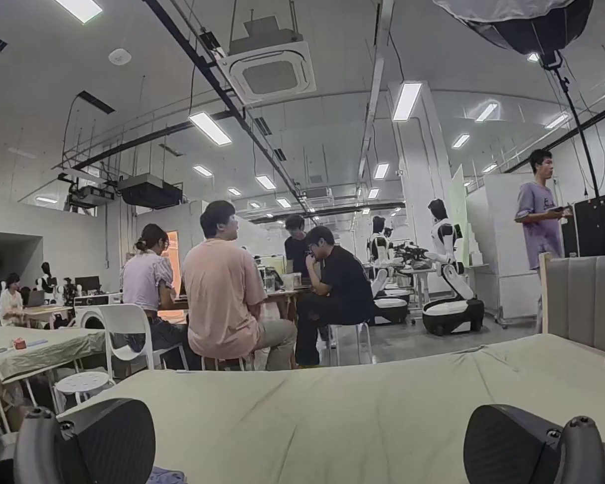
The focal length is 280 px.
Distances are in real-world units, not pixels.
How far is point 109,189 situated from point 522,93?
11.12 metres

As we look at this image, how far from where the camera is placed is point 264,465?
0.47 m

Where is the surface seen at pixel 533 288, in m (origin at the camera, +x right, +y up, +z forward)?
(2.699, -0.473, 2.549)

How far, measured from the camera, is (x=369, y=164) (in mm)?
7821

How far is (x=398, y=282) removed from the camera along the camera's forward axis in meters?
5.08

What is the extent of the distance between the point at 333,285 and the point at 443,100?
6.58 metres

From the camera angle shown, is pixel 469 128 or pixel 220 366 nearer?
pixel 220 366

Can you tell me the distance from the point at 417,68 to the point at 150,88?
18.789 feet

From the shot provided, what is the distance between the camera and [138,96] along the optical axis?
512.1 centimetres

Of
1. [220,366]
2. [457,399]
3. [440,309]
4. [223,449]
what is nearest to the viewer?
[223,449]

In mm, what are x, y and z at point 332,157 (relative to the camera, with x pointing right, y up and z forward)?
(879, 2580, 8348)

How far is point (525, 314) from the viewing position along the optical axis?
2563 mm

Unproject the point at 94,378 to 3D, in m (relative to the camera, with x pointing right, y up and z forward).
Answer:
(-1.088, -0.673, 1.089)

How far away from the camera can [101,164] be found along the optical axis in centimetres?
626.8

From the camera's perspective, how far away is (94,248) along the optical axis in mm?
6202

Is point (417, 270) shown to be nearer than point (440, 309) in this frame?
No

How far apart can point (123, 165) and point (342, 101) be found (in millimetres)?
6008

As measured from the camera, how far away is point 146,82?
4761 mm

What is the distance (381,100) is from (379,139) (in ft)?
3.54

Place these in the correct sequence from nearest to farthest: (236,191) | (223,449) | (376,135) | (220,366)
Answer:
(223,449) < (220,366) < (376,135) < (236,191)

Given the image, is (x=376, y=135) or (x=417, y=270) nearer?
(x=417, y=270)

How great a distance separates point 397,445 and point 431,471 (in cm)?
12.2

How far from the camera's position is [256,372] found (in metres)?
1.09
